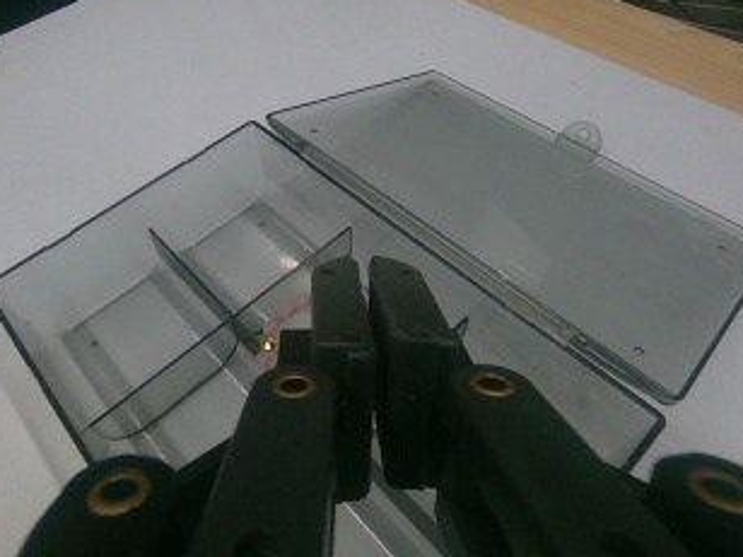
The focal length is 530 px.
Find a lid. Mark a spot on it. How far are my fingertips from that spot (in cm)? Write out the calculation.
Where the fingertips would meet: at (347, 298), depth ~ 11.2 cm
Lid: at (623, 268), depth ~ 21.6 cm
Forward = object depth - fingertip depth = 21.6 - 11.2 = 10.4 cm
Right of the fingertips ~ 12.3 cm
Down from the fingertips ~ -0.6 cm
Total distance = sqrt(forward**2 + right**2 + down**2) = sqrt(10.4**2 + 12.3**2 + (-0.6)**2) = 16.1 cm
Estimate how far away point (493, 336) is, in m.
0.18
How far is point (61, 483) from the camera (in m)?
0.19
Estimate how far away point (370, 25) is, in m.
0.35
